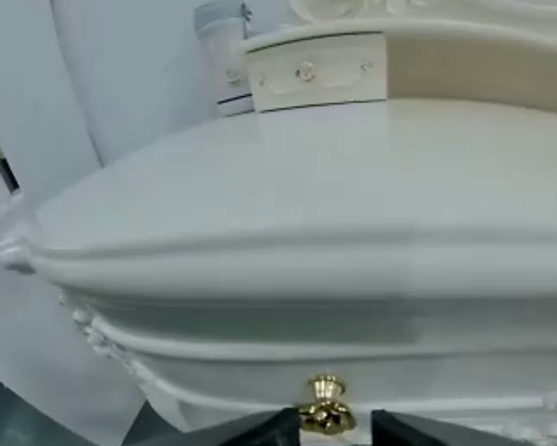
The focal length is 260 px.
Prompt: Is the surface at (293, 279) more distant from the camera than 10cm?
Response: Nope

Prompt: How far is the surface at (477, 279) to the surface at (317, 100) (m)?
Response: 0.311

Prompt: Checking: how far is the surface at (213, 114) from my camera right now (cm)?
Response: 55.8

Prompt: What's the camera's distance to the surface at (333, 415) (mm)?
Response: 86

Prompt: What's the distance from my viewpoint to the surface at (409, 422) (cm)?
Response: 6.5

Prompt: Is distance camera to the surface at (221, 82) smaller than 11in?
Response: Nope

